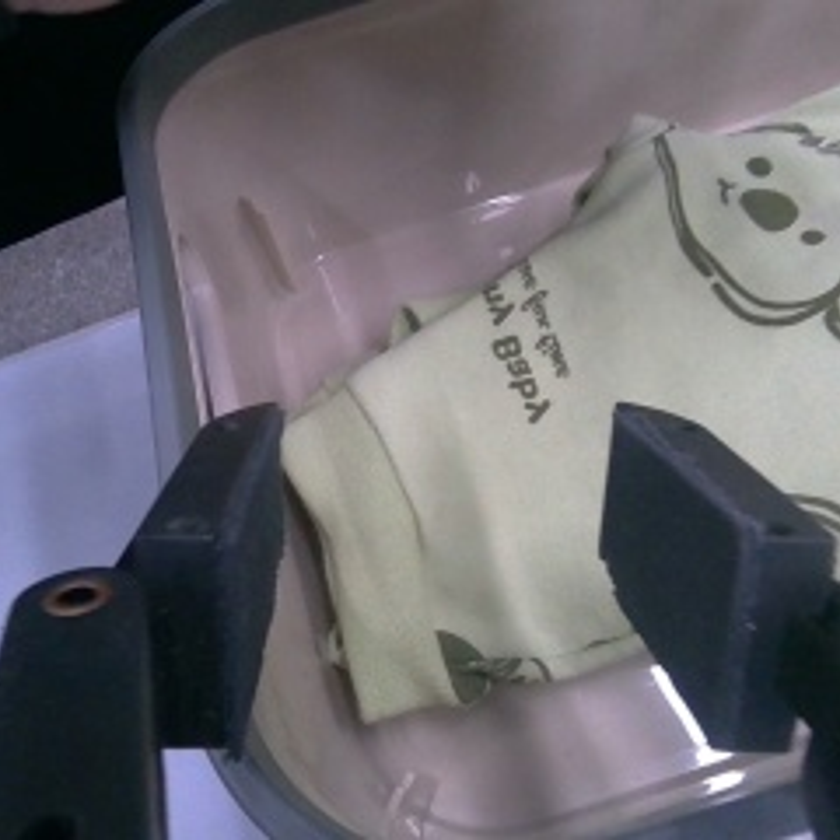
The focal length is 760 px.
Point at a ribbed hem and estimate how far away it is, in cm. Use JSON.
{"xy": [337, 463], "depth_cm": 16.7}
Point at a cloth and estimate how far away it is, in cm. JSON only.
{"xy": [824, 281], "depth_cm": 17.4}
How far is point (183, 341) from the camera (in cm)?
13.5
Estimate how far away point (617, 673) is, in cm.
17.0
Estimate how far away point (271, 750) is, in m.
0.080
